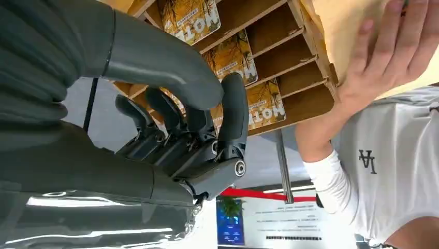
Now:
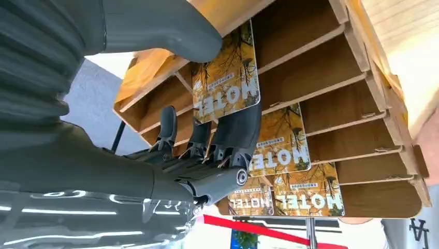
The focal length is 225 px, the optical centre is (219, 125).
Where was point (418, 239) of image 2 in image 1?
[366, 166]
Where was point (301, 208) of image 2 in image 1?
[256, 122]
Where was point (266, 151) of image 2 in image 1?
[224, 75]
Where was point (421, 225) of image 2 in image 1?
[368, 154]
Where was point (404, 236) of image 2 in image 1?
[356, 166]
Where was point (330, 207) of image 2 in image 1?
[275, 115]
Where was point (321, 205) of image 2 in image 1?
[269, 116]
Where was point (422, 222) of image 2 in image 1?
[369, 152]
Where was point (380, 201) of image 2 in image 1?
[312, 105]
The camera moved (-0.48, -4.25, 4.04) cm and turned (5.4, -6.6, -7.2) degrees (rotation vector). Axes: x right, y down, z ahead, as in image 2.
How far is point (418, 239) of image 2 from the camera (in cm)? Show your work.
Match in image 1: (366, 166)
Lens distortion: small
With the camera's turn undone = (366, 166) rotated by (-5.4, 6.6, 7.2) degrees = (402, 215)
Parallax in y = 215 - 239 = -24 px
Pixels from centre = 215 - 125 = 90 px
Depth = (focal length * move down - pixels from centre * move ahead) / parallax = (225 * (-4.25) - 90 * 4.04) / (-24) = (-956.25 - 363.6) / (-24) = -1319.85 / (-24) = 55.0 cm
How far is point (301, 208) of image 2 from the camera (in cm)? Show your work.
Match in image 1: (256, 122)
Lens distortion: small
With the camera's turn undone = (256, 122) rotated by (-5.4, 6.6, 7.2) degrees = (282, 150)
Parallax in y = 150 - 208 = -58 px
Pixels from centre = 150 - 125 = 25 px
Depth = (focal length * move down - pixels from centre * move ahead) / parallax = (225 * (-4.25) - 25 * 4.04) / (-58) = (-956.25 - 101) / (-58) = -1057.25 / (-58) = 18.2 cm
